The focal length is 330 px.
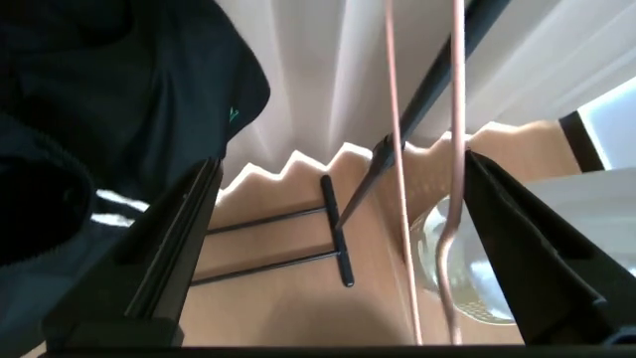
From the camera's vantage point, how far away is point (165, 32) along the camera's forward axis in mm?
319

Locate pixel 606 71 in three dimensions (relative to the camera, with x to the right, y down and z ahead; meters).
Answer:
(0.825, -0.316, 0.926)

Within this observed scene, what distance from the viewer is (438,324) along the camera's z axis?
1.123m

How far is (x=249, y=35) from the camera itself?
0.553 m

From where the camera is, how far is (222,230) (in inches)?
46.28

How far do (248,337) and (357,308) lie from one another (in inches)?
14.96

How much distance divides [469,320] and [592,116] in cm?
86.1

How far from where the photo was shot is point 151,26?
0.977 feet

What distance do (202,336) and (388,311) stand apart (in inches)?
25.20

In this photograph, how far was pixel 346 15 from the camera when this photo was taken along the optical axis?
504 mm

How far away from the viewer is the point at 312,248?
117.9cm

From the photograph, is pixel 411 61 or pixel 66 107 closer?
pixel 66 107

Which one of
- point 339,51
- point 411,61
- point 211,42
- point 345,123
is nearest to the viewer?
point 211,42

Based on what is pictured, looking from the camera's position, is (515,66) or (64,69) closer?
(64,69)

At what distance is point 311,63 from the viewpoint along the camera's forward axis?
645 mm

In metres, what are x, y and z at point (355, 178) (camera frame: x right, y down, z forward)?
(0.146, -0.010, 1.261)

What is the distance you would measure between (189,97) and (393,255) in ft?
3.182

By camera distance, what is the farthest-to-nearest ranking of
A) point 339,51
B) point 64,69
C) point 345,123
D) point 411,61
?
point 345,123 → point 411,61 → point 339,51 → point 64,69

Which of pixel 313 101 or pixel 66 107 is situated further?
pixel 313 101

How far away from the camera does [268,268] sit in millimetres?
1148

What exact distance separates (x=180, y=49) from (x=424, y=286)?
1.028 m

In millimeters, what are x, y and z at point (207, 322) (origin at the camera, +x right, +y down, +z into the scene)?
(-377, 483, 1105)

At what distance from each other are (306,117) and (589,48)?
709 mm
